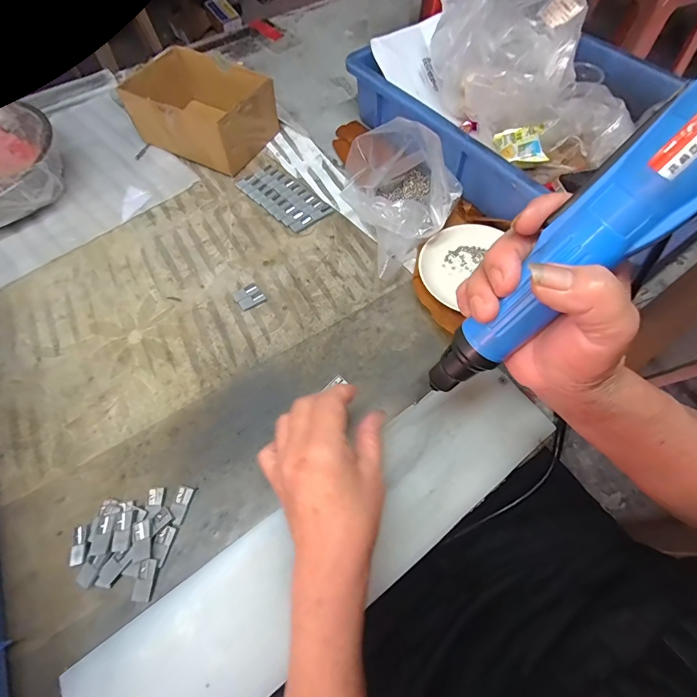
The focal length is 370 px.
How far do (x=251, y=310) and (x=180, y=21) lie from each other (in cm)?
255.9

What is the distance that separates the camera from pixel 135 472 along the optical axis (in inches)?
13.06

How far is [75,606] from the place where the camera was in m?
0.289

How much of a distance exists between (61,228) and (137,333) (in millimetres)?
192

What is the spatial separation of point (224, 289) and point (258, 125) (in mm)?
256

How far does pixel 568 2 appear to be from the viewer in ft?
1.473

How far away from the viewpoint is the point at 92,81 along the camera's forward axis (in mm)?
595

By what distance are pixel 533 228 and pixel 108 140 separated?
0.607 meters

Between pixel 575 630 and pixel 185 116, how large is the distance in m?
0.612

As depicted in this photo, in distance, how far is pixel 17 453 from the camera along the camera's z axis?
341 millimetres

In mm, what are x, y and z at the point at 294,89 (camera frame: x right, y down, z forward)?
(-86, -412, 594)

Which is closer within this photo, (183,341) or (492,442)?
(492,442)

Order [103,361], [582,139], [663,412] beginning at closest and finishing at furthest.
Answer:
[663,412] < [103,361] < [582,139]

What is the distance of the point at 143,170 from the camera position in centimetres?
51.0

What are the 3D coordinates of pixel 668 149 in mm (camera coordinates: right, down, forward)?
(125, -77, 146)

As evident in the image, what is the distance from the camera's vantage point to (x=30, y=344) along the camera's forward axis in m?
0.394

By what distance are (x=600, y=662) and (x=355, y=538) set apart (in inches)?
5.73

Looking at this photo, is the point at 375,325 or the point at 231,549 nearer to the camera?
the point at 231,549

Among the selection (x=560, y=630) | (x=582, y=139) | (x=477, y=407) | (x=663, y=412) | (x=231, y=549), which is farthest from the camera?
(x=582, y=139)

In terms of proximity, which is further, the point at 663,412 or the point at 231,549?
the point at 231,549

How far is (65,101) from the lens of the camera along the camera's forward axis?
0.570m

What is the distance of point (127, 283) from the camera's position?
0.428m

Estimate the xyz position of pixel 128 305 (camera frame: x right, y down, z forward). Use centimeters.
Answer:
(-24.3, -4.8, 41.4)
